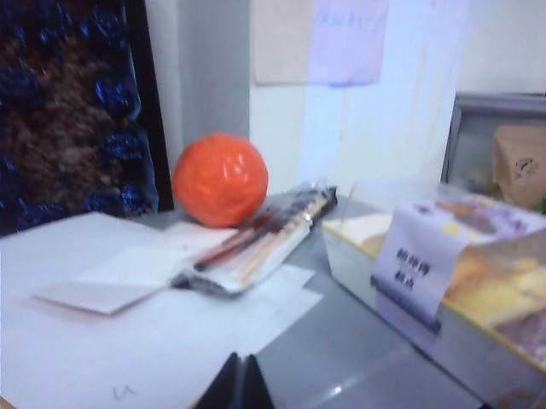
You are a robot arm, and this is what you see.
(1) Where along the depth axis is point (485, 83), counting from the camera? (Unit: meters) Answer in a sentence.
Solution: Point (485, 83) appears at a camera distance of 1.373 m.
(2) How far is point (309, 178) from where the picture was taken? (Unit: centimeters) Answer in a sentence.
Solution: Point (309, 178) lies at roughly 65.3 cm from the camera.
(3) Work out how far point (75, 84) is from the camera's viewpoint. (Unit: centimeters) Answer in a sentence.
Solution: Looking through the camera, point (75, 84) is about 47.0 cm away.
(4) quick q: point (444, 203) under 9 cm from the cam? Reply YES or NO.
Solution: NO
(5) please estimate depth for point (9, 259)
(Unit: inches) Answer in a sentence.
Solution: Relative to the camera, point (9, 259) sits at a depth of 9.6 in.
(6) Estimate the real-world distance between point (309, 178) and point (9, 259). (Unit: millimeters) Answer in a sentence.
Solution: The vector from point (309, 178) to point (9, 259) has a length of 471 mm.
